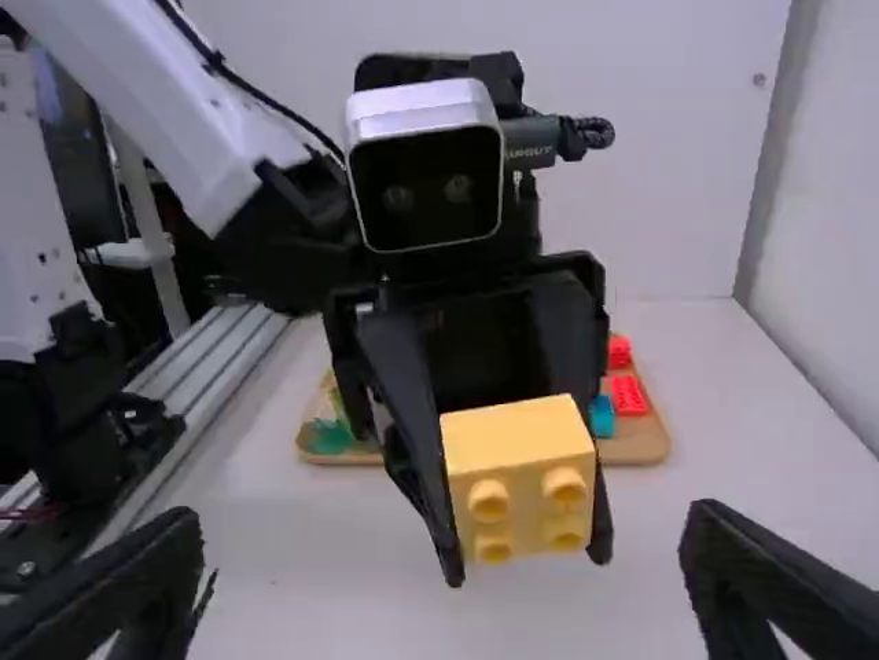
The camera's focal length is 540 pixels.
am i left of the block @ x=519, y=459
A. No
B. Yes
B.

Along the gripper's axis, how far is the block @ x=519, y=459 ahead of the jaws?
0.022 m

